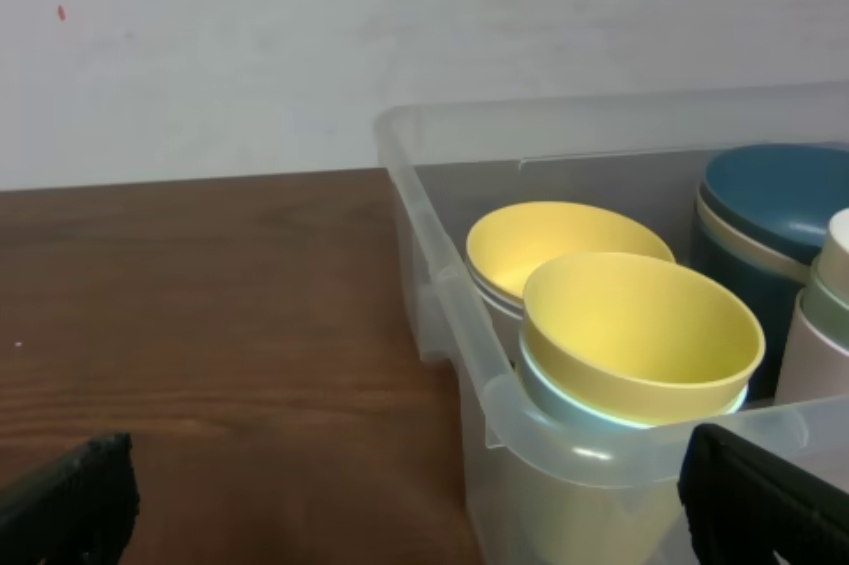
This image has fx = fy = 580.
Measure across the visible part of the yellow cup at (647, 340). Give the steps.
Real size ≈ 7.2 cm
Opposite edges: (523, 323), (760, 357)
Apparent size = √((760 − 523)² + (357 − 323)²) = 239 px
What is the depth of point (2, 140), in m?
0.565
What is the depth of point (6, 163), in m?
0.577
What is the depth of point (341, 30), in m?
0.552
